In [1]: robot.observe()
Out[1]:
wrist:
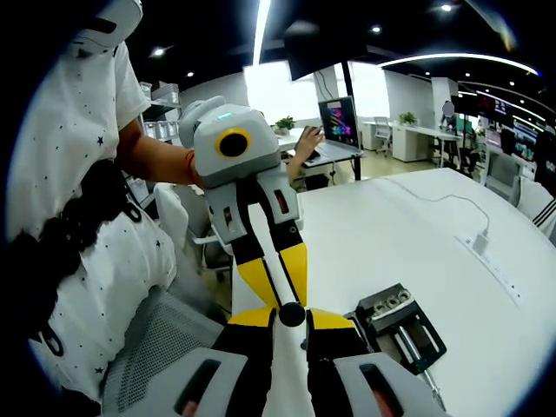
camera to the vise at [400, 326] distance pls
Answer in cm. 19.2cm.
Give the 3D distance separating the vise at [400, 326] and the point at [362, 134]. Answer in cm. 454.3cm.
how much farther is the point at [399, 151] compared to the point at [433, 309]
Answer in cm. 267.4cm.
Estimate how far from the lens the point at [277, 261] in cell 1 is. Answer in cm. 40.8cm.
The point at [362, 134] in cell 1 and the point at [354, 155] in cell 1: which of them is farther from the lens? The point at [362, 134] in cell 1.
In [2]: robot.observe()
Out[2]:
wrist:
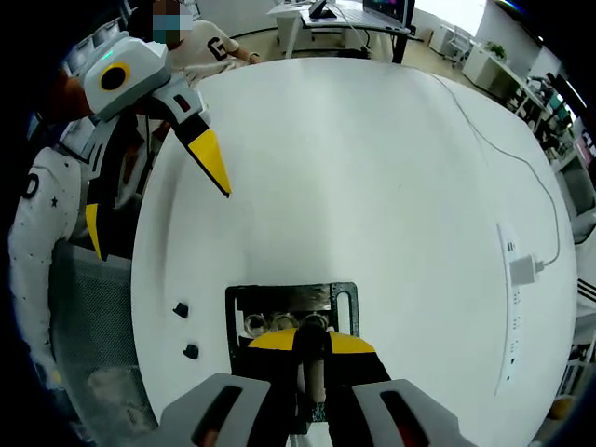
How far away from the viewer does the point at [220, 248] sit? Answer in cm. 21.3cm.
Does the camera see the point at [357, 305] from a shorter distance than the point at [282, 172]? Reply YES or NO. YES.
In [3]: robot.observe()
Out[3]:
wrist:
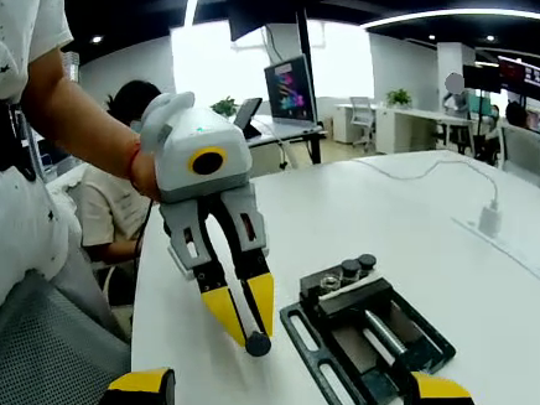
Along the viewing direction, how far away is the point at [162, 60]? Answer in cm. 351.7cm.
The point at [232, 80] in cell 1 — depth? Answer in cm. 309.5cm.
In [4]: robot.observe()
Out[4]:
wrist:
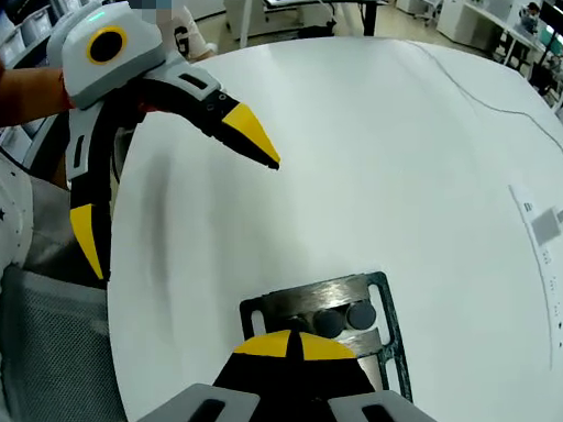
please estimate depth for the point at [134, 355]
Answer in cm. 18.6cm.
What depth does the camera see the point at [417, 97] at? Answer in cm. 30.4cm.
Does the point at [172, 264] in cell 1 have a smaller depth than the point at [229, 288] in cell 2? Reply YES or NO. NO.
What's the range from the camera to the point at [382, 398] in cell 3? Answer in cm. 14.8cm.
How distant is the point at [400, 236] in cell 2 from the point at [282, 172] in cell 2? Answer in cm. 16.0cm.
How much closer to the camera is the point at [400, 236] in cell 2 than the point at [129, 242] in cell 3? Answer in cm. 60.8cm.
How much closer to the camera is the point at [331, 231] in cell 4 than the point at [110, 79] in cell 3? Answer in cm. 311.0cm.
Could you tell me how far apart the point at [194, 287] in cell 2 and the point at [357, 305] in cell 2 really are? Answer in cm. 18.5cm.
